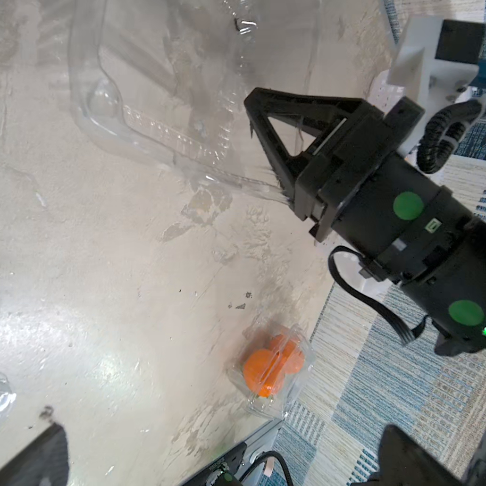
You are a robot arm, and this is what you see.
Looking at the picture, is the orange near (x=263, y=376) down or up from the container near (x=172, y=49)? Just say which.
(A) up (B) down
B
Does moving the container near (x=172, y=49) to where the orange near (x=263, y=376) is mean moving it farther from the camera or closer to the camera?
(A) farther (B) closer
A
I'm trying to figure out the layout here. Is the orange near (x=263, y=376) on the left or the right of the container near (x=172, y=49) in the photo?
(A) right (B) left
A
